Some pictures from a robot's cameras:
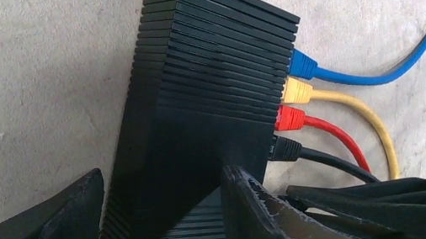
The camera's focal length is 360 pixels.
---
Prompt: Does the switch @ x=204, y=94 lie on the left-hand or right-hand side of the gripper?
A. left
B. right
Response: B.

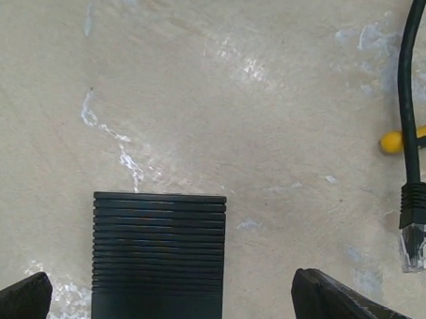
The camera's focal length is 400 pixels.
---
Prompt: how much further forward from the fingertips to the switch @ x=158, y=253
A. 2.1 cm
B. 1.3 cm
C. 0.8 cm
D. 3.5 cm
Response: D.

